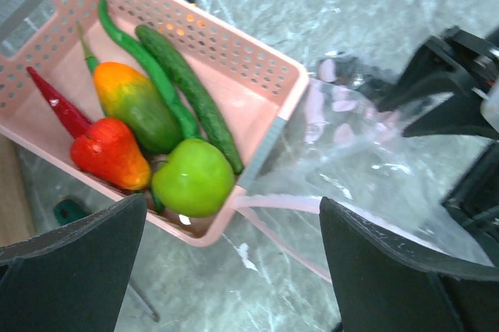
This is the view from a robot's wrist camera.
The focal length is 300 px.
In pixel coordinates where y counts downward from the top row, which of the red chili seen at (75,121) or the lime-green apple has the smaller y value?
The red chili

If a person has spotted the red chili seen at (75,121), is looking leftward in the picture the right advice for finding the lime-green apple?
No

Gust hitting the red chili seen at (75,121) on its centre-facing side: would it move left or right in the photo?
Left

